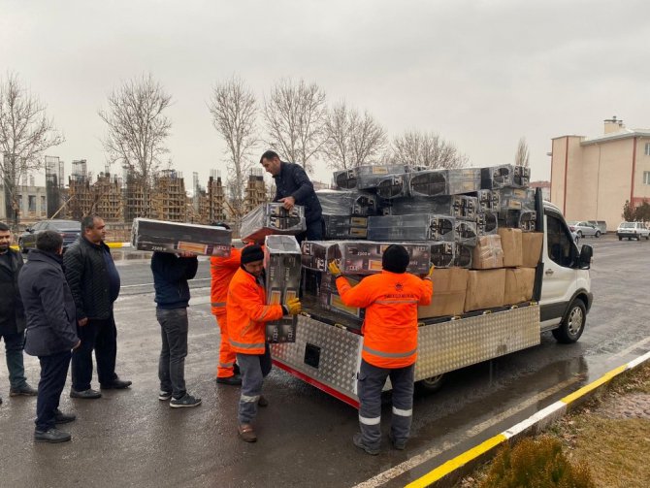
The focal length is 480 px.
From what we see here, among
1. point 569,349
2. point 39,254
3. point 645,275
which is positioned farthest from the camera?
point 645,275

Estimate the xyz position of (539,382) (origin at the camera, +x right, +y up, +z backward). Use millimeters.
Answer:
(2597, -1677, -5812)

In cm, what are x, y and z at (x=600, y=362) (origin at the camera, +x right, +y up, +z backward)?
(382, -164, -668)

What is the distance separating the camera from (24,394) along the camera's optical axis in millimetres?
4996

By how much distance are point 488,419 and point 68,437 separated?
3.82 meters

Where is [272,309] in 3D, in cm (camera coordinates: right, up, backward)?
(-44, -54, -397)

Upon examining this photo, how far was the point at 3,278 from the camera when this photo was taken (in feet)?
15.9

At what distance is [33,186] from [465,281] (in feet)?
213

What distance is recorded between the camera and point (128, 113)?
2817 cm

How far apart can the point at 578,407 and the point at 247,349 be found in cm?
341

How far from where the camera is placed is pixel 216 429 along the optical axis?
432cm

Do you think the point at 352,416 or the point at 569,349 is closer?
the point at 352,416

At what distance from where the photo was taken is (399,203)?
20.0 ft

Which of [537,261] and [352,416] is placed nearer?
[352,416]

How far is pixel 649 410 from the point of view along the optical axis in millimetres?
4887

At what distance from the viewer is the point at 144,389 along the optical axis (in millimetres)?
5242

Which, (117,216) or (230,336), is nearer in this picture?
(230,336)

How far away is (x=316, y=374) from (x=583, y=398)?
278cm

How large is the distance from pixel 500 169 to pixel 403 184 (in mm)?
1120

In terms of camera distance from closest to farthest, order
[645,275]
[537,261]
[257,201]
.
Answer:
1. [537,261]
2. [645,275]
3. [257,201]

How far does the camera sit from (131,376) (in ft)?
18.5

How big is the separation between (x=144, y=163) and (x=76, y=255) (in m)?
25.8

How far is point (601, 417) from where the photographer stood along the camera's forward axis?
4.71 m
